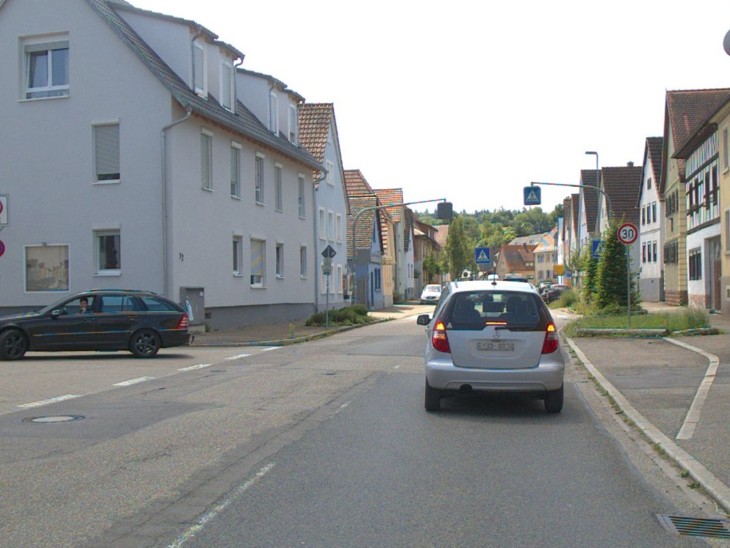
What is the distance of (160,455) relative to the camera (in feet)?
29.1

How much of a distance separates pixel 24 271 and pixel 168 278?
512 cm

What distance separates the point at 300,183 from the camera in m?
42.7

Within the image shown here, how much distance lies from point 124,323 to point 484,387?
1149cm

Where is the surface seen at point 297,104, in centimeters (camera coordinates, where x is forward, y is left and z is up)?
(4272, 297, 707)

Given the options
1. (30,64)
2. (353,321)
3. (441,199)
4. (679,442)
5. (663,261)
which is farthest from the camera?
(663,261)

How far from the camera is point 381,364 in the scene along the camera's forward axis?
1912 cm

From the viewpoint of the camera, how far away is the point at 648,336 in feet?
85.4

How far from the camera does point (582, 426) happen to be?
1089 centimetres

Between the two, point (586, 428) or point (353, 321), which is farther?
point (353, 321)

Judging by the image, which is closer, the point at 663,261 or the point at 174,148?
the point at 174,148

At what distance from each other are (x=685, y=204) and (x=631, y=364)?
111ft

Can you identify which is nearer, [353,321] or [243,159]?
[243,159]

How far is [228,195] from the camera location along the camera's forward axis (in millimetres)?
33129

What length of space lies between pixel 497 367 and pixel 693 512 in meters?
5.02

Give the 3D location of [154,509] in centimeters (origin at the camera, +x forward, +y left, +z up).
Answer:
(677, 146, -156)

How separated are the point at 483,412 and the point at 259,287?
24.7 meters

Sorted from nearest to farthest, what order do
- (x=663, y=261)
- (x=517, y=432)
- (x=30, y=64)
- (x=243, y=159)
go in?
1. (x=517, y=432)
2. (x=30, y=64)
3. (x=243, y=159)
4. (x=663, y=261)

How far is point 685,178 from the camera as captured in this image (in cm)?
4973

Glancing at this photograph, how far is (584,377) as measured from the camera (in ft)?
54.2

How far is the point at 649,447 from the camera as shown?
9.56 meters

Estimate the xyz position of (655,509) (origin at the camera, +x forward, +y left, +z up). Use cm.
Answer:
(680, -206, -160)

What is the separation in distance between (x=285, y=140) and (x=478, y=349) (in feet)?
101
